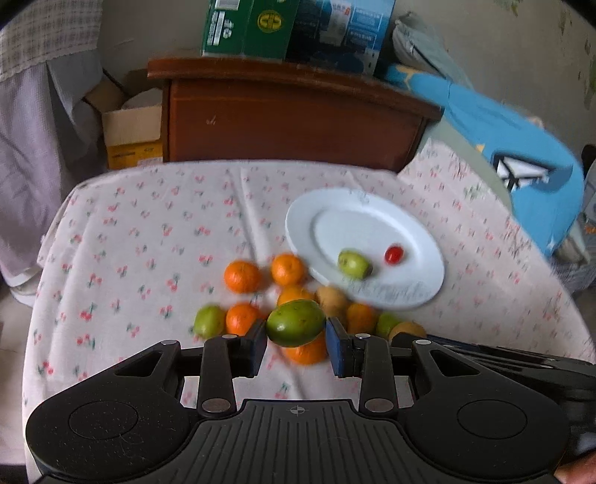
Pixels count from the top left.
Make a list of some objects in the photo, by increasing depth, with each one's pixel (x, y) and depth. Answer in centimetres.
orange fruit: [314, 352], 19.5 cm
orange fruit: [240, 318], 20.2 cm
brown fruit: [412, 328], 21.2 cm
orange fruit: [361, 318], 22.3 cm
orange fruit: [288, 293], 22.8 cm
orange fruit: [240, 276], 23.3 cm
brown fruit: [326, 296], 23.6 cm
orange fruit: [287, 269], 24.9 cm
red cherry tomato: [394, 254], 30.2 cm
white plate: [320, 224], 33.4 cm
brown wooden headboard: [225, 108], 34.2 cm
gray fabric bag: [417, 45], 40.3 cm
cardboard box: [132, 127], 40.8 cm
cardboard box: [347, 35], 45.9 cm

